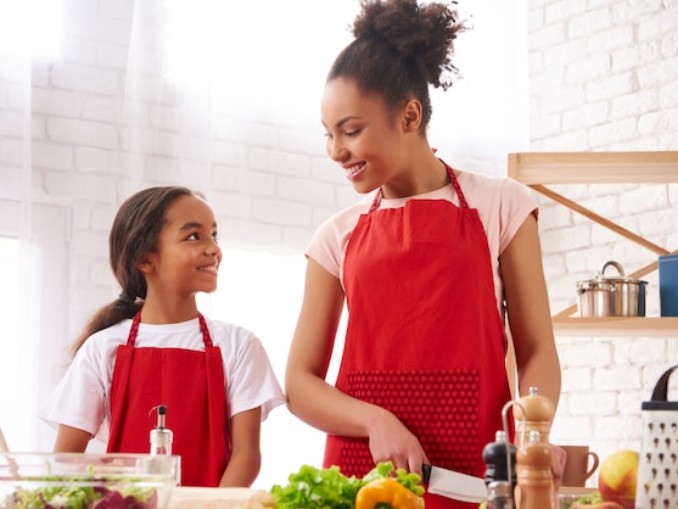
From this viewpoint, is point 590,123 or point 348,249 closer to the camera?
point 348,249

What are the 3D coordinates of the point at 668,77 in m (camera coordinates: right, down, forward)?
(1.18, -0.63, 3.90)

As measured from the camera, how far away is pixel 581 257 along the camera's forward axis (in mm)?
4127

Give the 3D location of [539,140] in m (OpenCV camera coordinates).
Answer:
(0.80, -0.45, 4.34)

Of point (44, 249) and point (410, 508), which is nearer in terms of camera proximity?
point (410, 508)

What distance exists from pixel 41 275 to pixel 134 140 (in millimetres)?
516

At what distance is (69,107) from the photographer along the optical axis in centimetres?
334

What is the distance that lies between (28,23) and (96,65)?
247mm

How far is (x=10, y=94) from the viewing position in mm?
3211

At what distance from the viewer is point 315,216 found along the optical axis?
3.92m

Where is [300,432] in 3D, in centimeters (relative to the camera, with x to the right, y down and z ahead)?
(-14, 62, 377)

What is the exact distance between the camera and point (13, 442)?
312 cm

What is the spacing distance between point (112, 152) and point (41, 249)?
1.24 ft

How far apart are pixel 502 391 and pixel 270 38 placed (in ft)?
7.31

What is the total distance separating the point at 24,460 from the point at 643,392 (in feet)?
10.3

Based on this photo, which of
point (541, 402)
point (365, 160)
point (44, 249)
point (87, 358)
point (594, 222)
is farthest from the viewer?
point (594, 222)

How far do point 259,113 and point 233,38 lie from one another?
28cm

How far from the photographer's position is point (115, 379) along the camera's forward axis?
228 centimetres

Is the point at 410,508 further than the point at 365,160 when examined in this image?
No

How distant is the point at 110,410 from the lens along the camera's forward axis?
7.50ft

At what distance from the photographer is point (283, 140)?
387 centimetres

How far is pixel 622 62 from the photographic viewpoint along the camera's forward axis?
4.08m

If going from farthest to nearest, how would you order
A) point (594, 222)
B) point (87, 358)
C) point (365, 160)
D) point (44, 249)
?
point (594, 222), point (44, 249), point (87, 358), point (365, 160)
